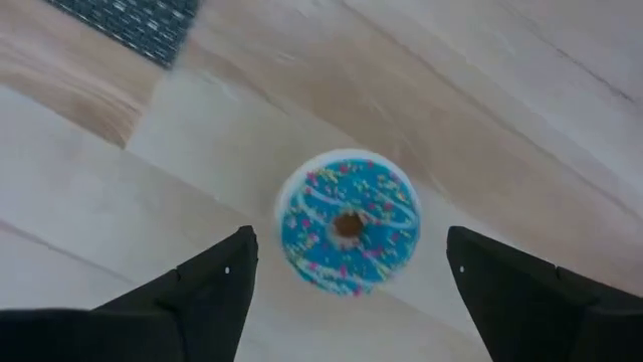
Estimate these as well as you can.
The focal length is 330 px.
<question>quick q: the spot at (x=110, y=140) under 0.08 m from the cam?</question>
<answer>Nope</answer>
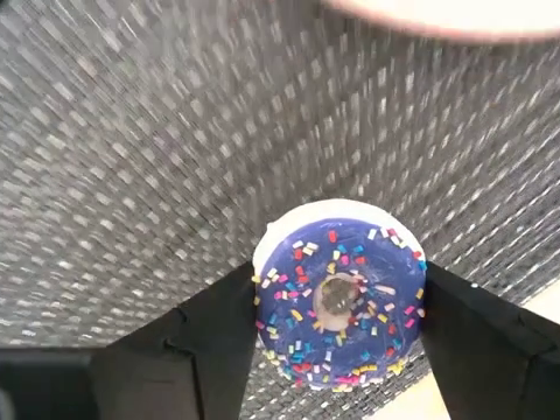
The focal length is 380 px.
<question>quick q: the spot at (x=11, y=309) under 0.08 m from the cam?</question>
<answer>Nope</answer>
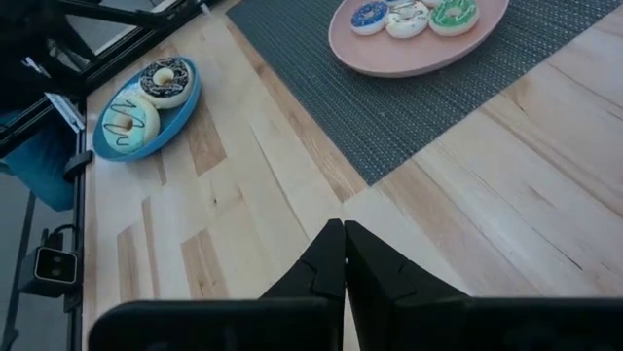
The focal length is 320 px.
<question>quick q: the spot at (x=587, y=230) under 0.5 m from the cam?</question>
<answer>Yep</answer>
